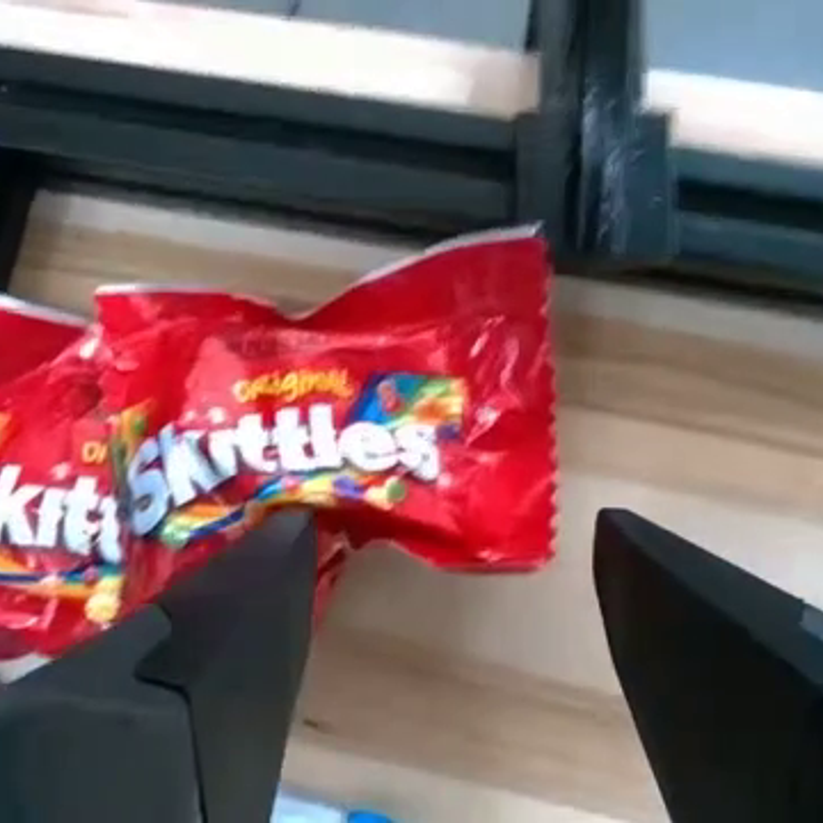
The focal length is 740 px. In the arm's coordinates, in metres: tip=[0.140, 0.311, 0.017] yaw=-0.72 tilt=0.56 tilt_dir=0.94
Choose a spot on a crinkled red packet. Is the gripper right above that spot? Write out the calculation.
Crinkled red packet: pixel (357, 410)
Spot straight below the gripper: (463, 546)
Error right in the image ≈ -0.016 m
Error up in the image ≈ 0.021 m
Image right, in the arm's axes = (cos(yaw), sin(yaw)) = (cos(-0.72), sin(-0.72)) = (0.752, -0.659)
Image up, in the arm's axes = (-sin(yaw), cos(yaw)) = (0.659, 0.752)
Move = error right · image right + error up · image up = -0.016 · (0.752, -0.659) + 0.021 · (0.659, 0.752) = (0.002, 0.026) m
Target = tip + move = (0.140, 0.311) + (0.002, 0.026) = (0.142, 0.337) m
Length of the move = √(0.002² + 0.026²) = 0.026 m
Lined up (within 0.02 m)? 0.026 ≥ 0.02, so no
